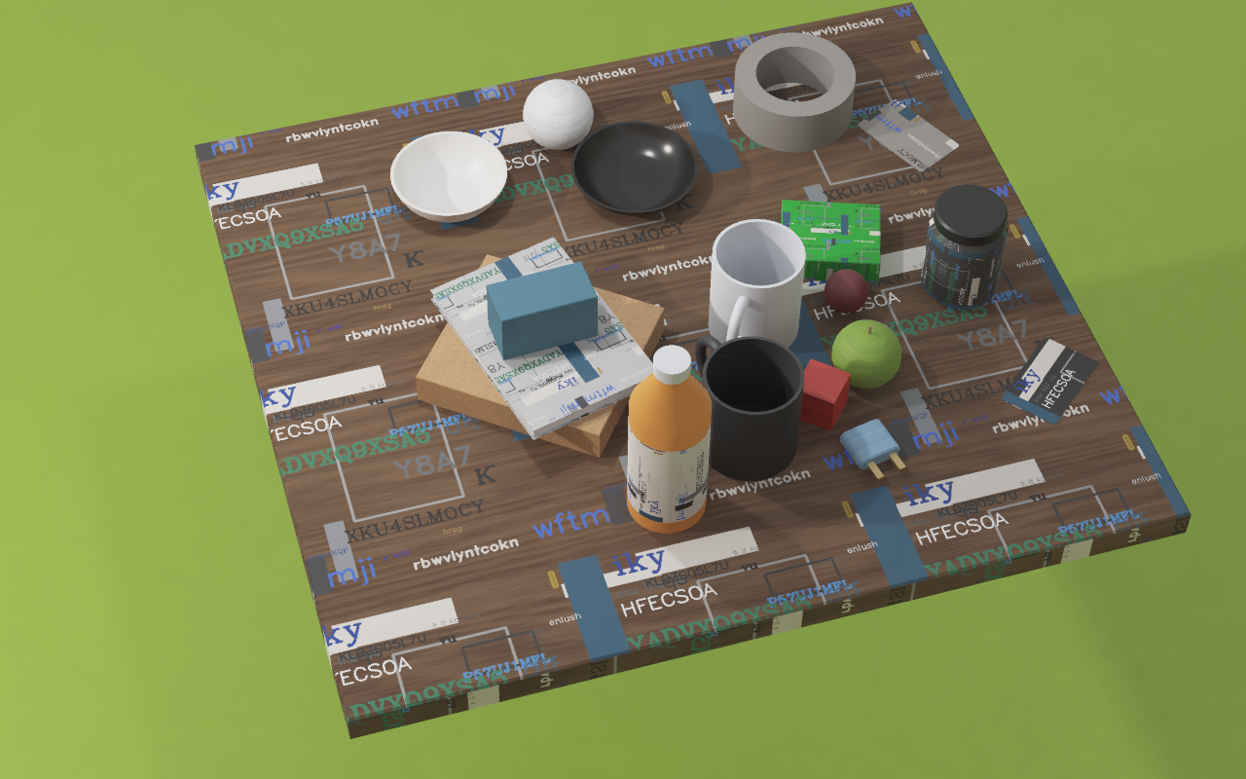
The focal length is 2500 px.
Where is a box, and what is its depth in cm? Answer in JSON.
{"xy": [542, 310], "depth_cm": 213.1}
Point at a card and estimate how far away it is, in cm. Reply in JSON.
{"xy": [1049, 381], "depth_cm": 221.3}
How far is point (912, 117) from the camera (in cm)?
242.1
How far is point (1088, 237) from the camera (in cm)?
326.9
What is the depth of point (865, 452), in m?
2.143
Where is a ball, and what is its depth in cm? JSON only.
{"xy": [846, 291], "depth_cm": 223.3}
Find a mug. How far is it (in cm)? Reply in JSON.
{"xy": [751, 388], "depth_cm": 217.3}
